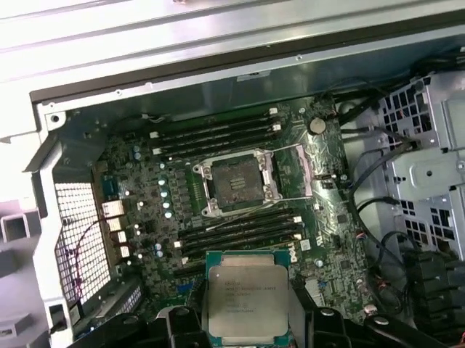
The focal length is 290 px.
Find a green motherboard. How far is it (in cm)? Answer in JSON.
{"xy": [251, 177], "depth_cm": 36.3}
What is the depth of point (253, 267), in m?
0.155
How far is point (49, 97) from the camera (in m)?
0.209
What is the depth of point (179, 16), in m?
0.212
